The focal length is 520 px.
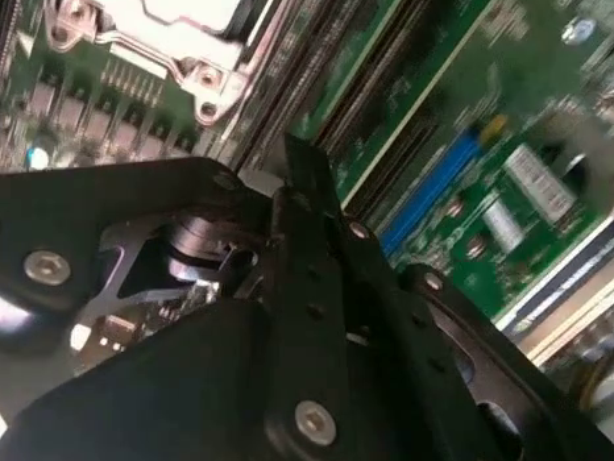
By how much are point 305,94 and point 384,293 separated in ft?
0.313

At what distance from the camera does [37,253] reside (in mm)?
73

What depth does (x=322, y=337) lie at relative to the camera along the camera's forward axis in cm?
8.2

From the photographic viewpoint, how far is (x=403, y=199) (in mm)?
206

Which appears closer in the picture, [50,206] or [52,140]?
[50,206]

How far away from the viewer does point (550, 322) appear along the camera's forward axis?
228 mm

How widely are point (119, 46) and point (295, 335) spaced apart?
0.129 metres

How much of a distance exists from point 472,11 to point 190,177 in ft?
0.295

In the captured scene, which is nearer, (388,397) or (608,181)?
(388,397)

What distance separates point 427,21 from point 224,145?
81mm

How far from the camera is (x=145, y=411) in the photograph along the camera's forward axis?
0.065 meters

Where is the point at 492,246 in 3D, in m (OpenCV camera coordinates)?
(0.053, 0.004, 0.155)

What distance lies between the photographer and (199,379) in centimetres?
7.3

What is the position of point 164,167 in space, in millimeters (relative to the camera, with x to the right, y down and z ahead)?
(-31, -13, 109)

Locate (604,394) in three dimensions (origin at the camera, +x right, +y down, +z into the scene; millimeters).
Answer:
(131, 72, 247)

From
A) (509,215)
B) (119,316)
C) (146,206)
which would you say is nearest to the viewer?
(146,206)

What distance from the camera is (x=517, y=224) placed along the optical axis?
0.492 ft

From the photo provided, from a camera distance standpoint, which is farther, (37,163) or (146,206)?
(37,163)

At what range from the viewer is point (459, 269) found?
16.5 cm

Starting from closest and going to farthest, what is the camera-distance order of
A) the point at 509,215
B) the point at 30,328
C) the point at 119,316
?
1. the point at 30,328
2. the point at 509,215
3. the point at 119,316

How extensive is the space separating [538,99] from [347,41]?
0.230ft

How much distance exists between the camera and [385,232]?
0.691ft

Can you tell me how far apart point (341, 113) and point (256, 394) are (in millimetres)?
129
